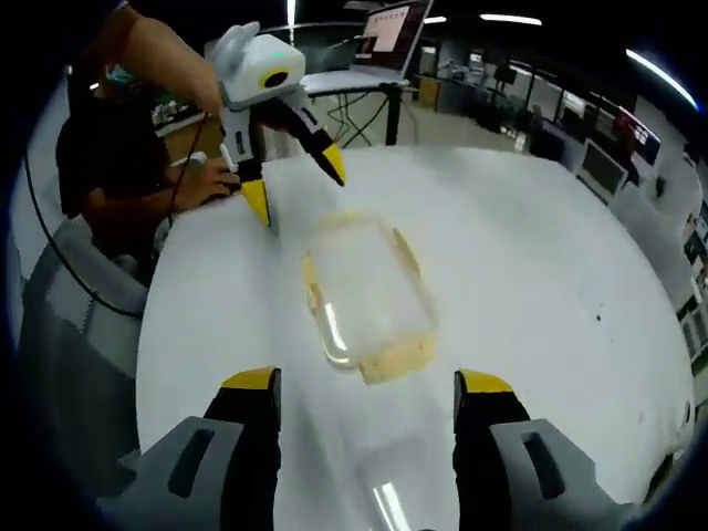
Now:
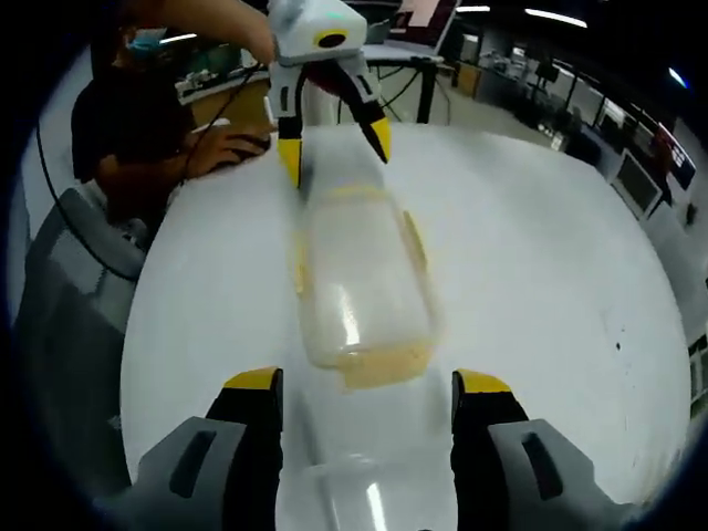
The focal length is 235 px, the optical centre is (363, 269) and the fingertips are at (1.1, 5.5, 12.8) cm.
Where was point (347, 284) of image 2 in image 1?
[351, 296]
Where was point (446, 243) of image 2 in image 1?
[432, 252]
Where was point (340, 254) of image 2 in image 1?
[340, 272]
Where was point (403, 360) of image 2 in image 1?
[411, 353]
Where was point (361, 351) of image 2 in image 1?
[374, 350]
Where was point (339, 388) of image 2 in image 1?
[358, 386]
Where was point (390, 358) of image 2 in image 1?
[399, 353]
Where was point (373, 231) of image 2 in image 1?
[366, 249]
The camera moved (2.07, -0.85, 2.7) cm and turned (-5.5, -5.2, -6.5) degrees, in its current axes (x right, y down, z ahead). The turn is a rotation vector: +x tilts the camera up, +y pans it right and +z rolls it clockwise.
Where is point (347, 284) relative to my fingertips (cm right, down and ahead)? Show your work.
Same point in image 1: (351, 296)
Lens distortion: small
Corrected for the turn = (351, 296) rotated by (5.5, 5.2, 6.5) degrees = (371, 273)
Parallax in x = 371 - 347 = 24 px
Pixels from centre = 371 - 363 = 8 px
Depth = (focal length * move right - pixels from centre * move ahead) / parallax = (235 * 2.07 - 8 * 2.7) / 24 = (486.45 - 21.6) / 24 = 464.85 / 24 = 19.4 cm
Right of the camera = (x - centre x) * depth / focal length = (347 - 363) * 19.4 / 235 = -1.3 cm
Down from the camera = (y - centre y) * depth / focal length = (284 - 269) * 19.4 / 235 = 1.2 cm
Offset = (right, down, depth) - fingertips = (-1.3, 1.2, 19.4) - (1.1, 5.5, 12.8) = (-2.4, -4.3, 6.6) cm
If I closed now, would that point be between the fingertips? no
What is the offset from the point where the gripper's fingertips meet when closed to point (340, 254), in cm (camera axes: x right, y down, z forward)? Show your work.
Same point in image 1: (340, 272)
Lens distortion: small
Corrected for the turn = (340, 272) rotated by (5.5, 5.2, 6.5) degrees = (362, 248)
Parallax in x = 362 - 340 = 22 px
Pixels from centre = 362 - 363 = -1 px
Depth = (focal length * move right - pixels from centre * move ahead) / parallax = (235 * 2.07 - (-1) * 2.7) / 22 = (486.45 - (-2.7)) / 22 = 489.15 / 22 = 22.2 cm
Right of the camera = (x - centre x) * depth / focal length = (340 - 363) * 22.2 / 235 = -2.2 cm
Down from the camera = (y - centre y) * depth / focal length = (254 - 269) * 22.2 / 235 = -1.4 cm
Offset = (right, down, depth) - fingertips = (-2.2, -1.4, 22.2) - (1.1, 5.5, 12.8) = (-3.3, -6.9, 9.4) cm
If I closed now, would that point be between the fingertips? no
